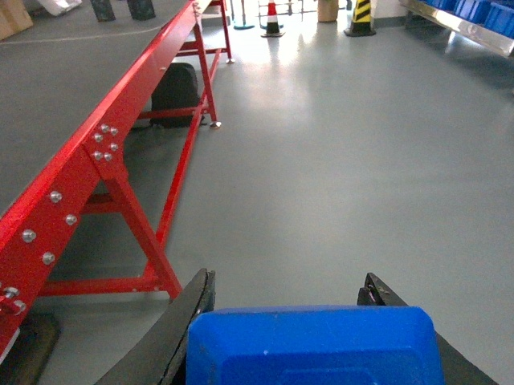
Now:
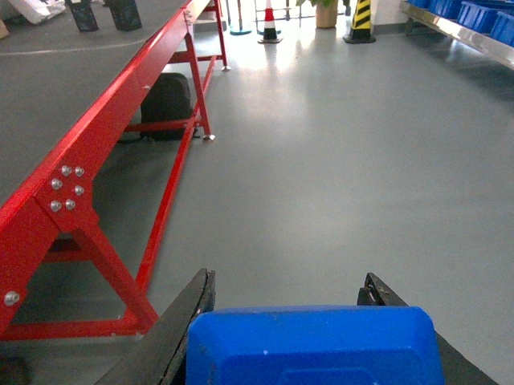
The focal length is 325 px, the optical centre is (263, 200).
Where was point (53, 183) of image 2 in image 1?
[96, 136]
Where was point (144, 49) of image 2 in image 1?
[160, 35]
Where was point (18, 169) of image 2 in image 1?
[66, 125]
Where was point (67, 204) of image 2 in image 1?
[105, 156]
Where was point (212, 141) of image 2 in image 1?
[218, 128]
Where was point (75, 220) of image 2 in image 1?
[112, 170]
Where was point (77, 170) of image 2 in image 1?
[112, 129]
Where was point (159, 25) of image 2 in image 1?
[171, 14]
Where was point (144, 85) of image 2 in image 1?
[161, 66]
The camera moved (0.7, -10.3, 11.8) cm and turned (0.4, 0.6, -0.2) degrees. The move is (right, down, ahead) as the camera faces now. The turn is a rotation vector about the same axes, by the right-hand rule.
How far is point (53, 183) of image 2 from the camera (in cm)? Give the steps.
Match in image 1: (96, 136)
Lens distortion: small
With the camera's turn undone = (96, 136) rotated by (-0.4, -0.6, 0.2) degrees = (92, 137)
Shift in y = 137 - 183 = -46 px
Pixels from centre = 137 - 200 = -63 px
Depth = (focal length * move down - pixels from centre * move ahead) / shift = (325 * (-10.3) - (-63) * 11.8) / (-46) = (-3347.5 - (-743.4)) / (-46) = -2604.1 / (-46) = 56.6 cm
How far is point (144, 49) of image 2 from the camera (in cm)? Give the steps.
Match in image 1: (160, 35)
Lens distortion: small
With the camera's turn undone = (160, 35) rotated by (-0.4, -0.6, 0.2) degrees = (157, 37)
Shift in x = 157 - 144 = 13 px
Pixels from centre = 157 - 263 = -106 px
Depth = (focal length * move right - pixels from centre * move ahead) / shift = (325 * 0.7 - (-106) * 11.8) / 13 = (227.5 - (-1250.8)) / 13 = 1478.3 / 13 = 113.7 cm
